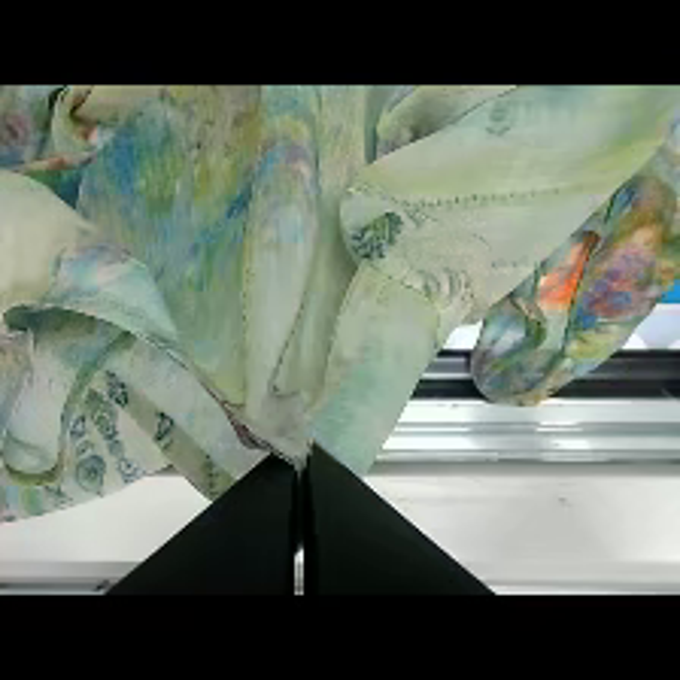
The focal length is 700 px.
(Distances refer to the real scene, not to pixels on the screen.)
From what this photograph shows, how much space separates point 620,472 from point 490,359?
0.348 feet

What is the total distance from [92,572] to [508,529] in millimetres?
255

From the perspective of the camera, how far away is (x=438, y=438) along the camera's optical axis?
393 millimetres

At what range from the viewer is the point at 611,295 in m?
0.35

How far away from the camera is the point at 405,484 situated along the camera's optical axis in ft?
1.32

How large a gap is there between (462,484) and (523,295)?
0.12 metres

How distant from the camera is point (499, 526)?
1.349ft

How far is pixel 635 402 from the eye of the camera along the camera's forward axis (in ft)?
1.25

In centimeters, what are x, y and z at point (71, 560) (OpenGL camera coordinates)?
(-13.9, -11.5, -43.2)

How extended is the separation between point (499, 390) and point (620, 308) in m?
0.07

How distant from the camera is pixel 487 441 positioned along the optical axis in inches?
15.48

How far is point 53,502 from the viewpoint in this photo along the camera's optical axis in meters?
0.41

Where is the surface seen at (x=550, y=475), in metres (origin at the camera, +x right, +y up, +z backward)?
(0.146, -0.057, -0.399)

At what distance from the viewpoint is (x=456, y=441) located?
1.292ft

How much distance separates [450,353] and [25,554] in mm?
285

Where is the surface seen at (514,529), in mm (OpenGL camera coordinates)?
(129, -91, -412)

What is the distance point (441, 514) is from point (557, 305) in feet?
0.46

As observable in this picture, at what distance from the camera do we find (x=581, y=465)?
1.299 feet
